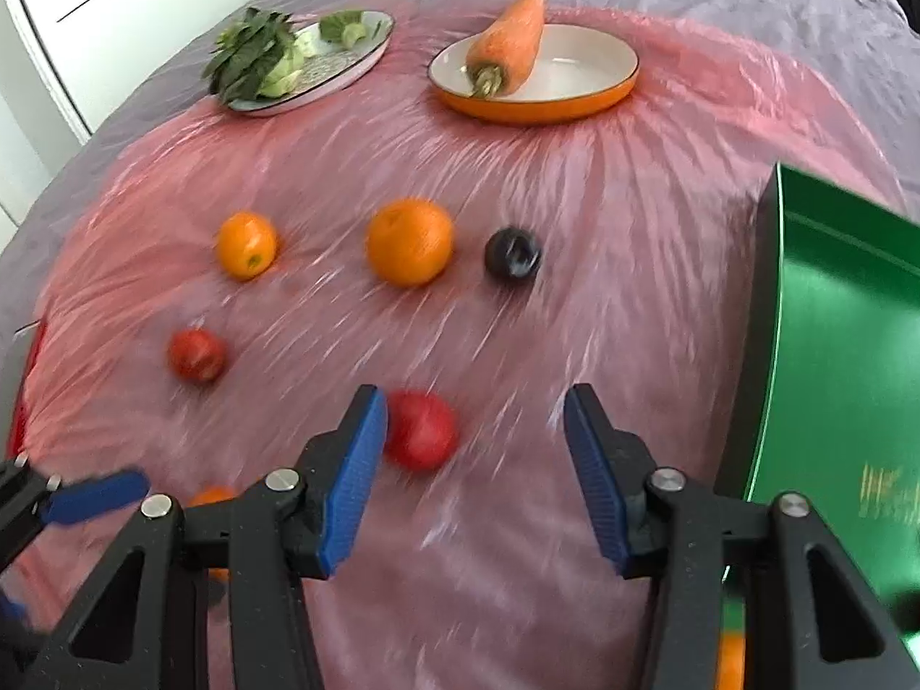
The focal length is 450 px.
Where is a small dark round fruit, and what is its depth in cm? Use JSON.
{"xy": [513, 252], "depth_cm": 19.9}
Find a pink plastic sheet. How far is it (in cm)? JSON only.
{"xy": [477, 608], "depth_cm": 12.5}
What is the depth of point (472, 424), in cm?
16.9
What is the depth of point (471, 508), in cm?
14.9
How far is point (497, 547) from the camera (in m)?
0.139
